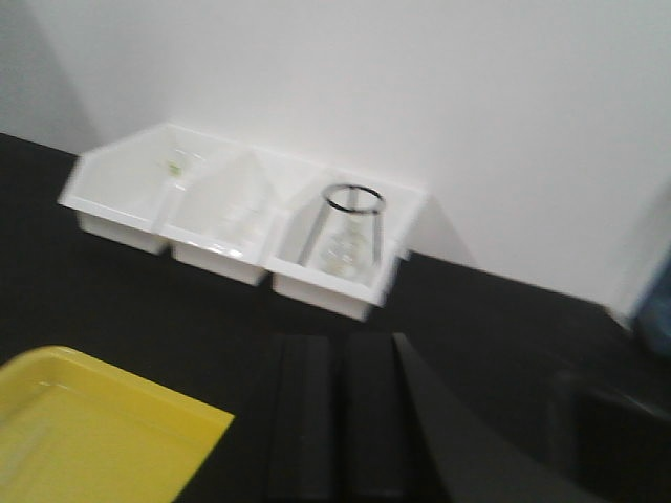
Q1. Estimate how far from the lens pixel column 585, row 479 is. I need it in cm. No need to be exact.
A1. 51 centimetres

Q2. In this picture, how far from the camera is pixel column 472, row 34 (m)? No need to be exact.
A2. 0.66 metres

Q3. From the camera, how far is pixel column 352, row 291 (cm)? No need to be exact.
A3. 63 centimetres

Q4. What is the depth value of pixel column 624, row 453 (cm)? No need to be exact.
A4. 55 centimetres

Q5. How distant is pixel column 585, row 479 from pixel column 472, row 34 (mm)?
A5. 525 millimetres

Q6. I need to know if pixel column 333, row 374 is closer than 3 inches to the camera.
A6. No

